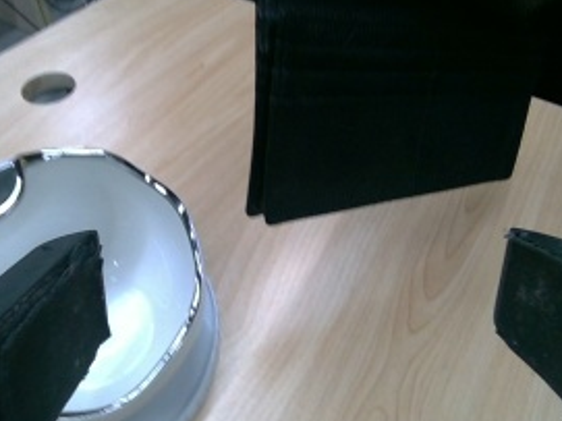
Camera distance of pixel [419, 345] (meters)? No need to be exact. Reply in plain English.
The camera is separated from pixel [419, 345] by 0.28 m.
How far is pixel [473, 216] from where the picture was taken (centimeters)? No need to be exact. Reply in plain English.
In this image, the depth of pixel [473, 216] is roughly 35 cm.
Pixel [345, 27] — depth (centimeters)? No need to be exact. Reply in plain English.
From the lens, pixel [345, 27] is about 18 cm away.
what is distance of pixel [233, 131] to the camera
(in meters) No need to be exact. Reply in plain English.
Measured from the camera, pixel [233, 131] is 0.39 m away.
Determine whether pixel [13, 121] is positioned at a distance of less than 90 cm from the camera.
Yes
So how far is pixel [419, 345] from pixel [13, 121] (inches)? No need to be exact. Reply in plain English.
Taking depth into account, pixel [419, 345] and pixel [13, 121] are 14 in apart.
